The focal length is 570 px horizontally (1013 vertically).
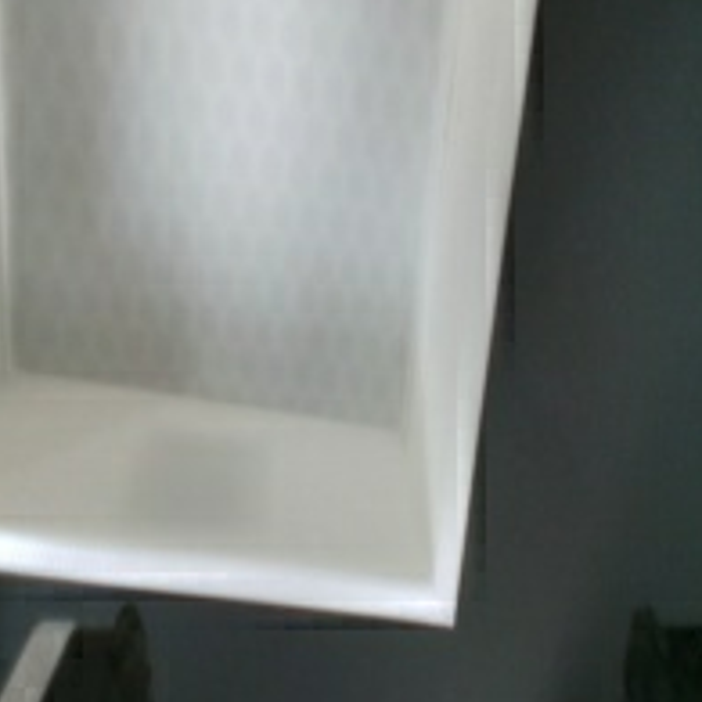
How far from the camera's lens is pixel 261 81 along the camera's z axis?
12.9 cm

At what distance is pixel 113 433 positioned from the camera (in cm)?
12.8

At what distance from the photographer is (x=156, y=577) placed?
10.6cm

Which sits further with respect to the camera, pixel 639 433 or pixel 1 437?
pixel 639 433

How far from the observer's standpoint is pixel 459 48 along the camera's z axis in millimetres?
125

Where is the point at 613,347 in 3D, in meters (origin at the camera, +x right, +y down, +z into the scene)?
(0.069, -0.001, 0.150)

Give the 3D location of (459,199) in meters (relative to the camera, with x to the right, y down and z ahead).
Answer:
(0.022, -0.017, 0.116)

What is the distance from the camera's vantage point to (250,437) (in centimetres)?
13.6

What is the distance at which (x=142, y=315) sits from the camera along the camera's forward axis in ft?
0.45

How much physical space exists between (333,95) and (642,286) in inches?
3.31

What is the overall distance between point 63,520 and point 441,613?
0.07m

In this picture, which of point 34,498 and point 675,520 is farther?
point 675,520

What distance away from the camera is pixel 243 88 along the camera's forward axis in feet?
0.42

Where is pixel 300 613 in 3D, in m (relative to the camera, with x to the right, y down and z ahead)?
(-0.014, 0.042, 0.159)

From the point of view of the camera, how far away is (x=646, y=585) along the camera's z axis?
0.17 metres

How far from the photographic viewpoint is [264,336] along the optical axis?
0.14 m

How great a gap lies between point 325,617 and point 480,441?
51 millimetres

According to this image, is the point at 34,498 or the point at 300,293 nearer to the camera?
the point at 34,498

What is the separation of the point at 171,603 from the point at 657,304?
0.449 feet

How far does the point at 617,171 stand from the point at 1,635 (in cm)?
17.5

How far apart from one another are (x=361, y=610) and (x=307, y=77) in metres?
0.07
